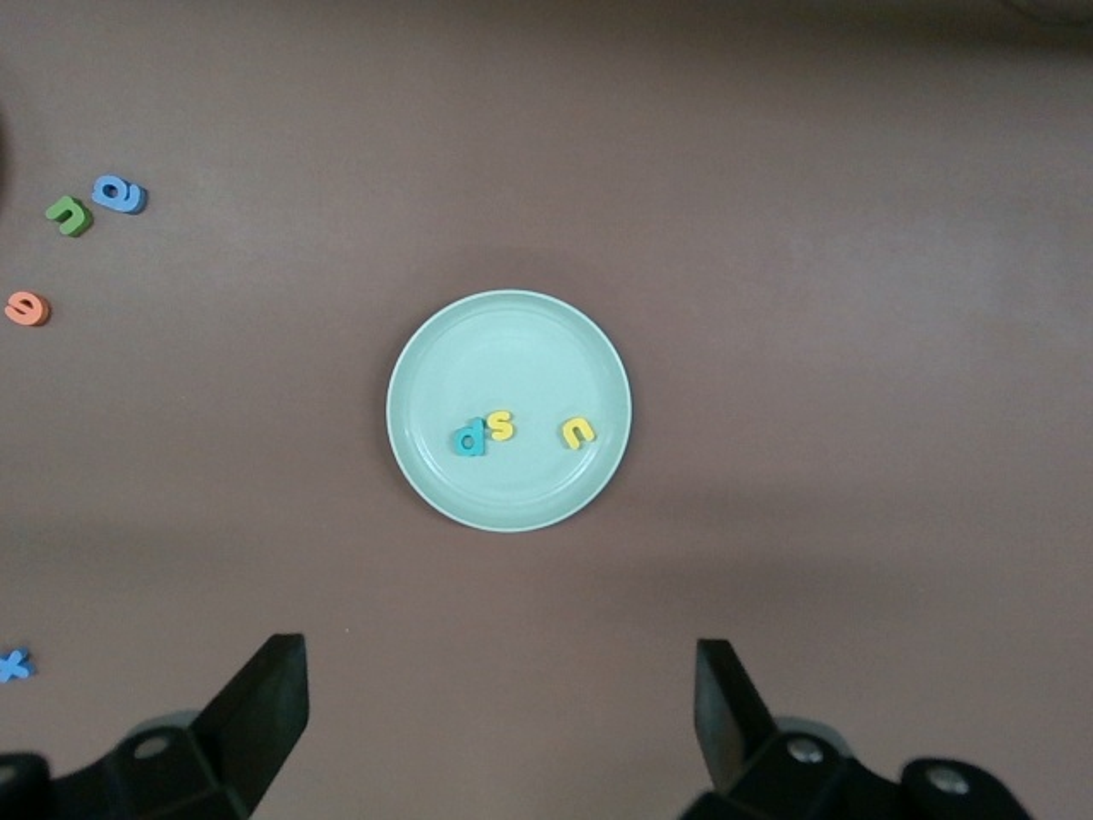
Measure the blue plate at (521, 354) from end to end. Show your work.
True size: about 19.8 cm
Edges: (386, 410), (631, 410)
Size in the image = 631 - 386 = 245 px
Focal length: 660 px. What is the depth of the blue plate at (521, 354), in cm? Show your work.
Distance from the camera = focal length * true size / size in the image = 660 * 19.8 / 245 = 53.3 cm
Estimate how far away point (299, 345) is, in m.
0.540
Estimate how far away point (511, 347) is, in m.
0.551
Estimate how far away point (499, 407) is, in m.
0.556
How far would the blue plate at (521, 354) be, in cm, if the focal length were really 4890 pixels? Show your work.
Distance from the camera = focal length * true size / size in the image = 4890 * 19.8 / 245 = 395.2 cm
